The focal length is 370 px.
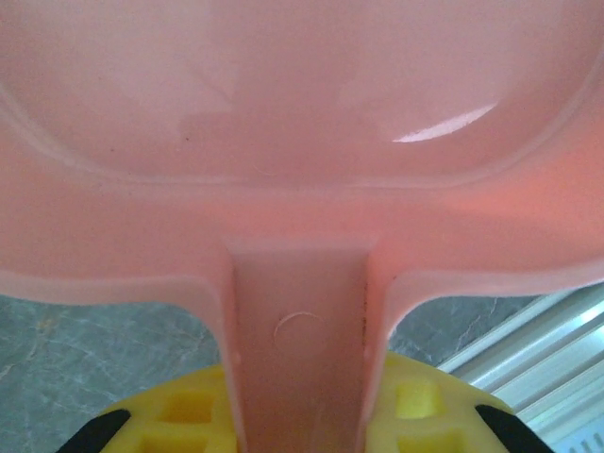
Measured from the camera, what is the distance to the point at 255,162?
0.078 metres

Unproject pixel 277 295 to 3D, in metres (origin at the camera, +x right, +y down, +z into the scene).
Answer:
(-0.003, 0.011, 0.062)

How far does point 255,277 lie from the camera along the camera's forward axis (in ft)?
0.200

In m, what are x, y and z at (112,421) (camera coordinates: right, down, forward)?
(-0.031, 0.033, 0.062)

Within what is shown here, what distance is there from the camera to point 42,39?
6.9 cm

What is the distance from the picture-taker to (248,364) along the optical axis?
0.065 metres

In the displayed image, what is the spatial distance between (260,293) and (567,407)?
13.01 inches

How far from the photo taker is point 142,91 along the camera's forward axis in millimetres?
74

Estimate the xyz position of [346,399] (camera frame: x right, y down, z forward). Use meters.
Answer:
(0.009, 0.032, 0.068)

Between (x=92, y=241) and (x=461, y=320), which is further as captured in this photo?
(x=461, y=320)

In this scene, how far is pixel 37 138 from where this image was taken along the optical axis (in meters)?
0.075

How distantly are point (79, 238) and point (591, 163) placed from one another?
3.62 inches

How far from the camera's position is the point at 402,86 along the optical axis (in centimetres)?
7.5

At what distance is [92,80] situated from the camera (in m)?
0.074

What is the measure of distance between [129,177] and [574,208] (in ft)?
0.281

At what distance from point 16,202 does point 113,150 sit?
2.0cm

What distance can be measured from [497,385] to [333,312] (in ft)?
0.889

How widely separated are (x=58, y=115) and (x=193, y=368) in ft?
0.665

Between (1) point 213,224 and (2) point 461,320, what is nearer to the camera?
(1) point 213,224

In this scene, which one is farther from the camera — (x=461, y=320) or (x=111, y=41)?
(x=461, y=320)

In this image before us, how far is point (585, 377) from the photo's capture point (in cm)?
27.6
